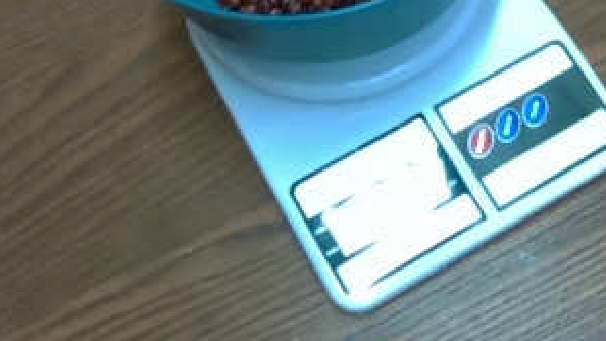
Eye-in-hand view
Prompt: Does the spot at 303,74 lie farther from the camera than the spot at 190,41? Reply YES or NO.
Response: NO

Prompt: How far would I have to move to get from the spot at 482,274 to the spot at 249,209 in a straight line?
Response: Estimated: 111 millimetres.

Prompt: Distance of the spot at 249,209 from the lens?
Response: Estimated at 317 millimetres.

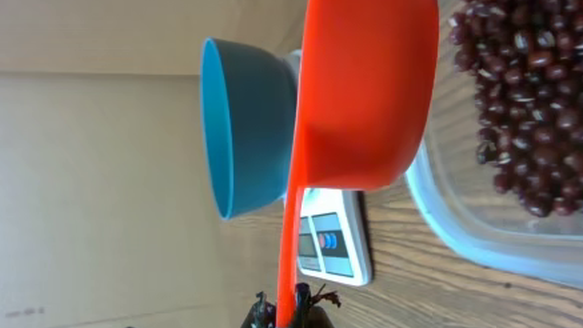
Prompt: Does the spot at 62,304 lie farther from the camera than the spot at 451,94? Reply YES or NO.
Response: YES

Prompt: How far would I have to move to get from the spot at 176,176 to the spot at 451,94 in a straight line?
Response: Estimated: 985 millimetres.

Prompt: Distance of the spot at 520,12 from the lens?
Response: Estimated at 138 millimetres.

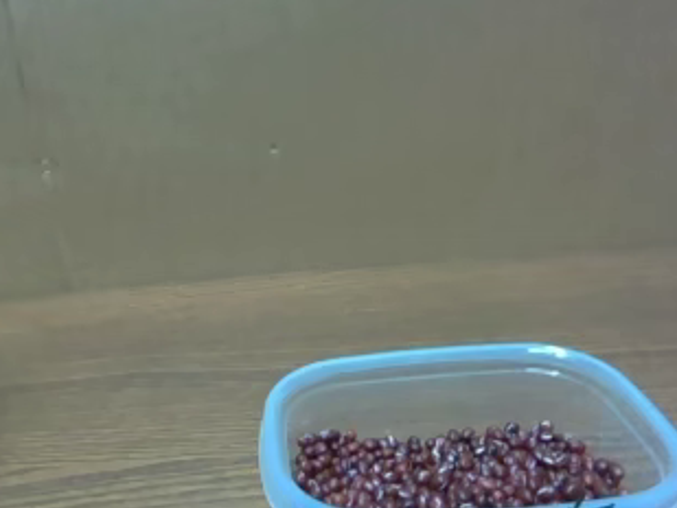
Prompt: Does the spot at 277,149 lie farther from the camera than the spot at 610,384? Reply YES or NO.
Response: YES

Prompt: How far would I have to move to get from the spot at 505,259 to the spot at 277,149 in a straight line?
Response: Estimated: 216 millimetres.

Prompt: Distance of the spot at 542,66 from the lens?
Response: Estimated at 594 millimetres.

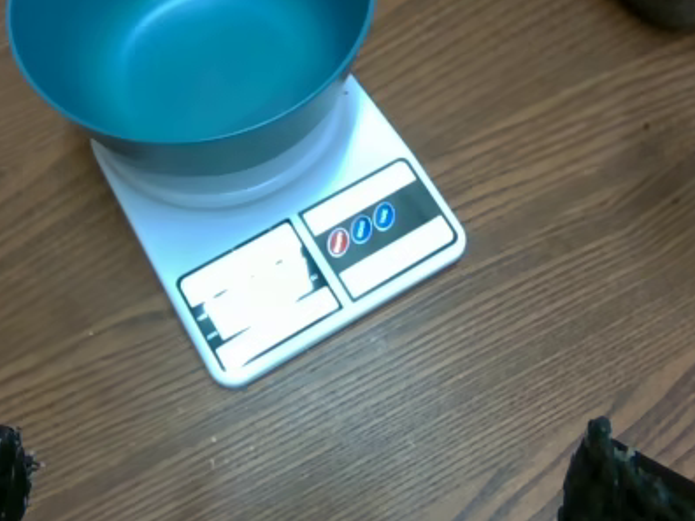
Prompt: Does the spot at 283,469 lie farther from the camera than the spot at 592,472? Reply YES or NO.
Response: YES

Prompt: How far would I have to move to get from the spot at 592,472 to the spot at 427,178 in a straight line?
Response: Estimated: 236 millimetres.

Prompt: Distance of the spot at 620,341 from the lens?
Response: Estimated at 308 millimetres.

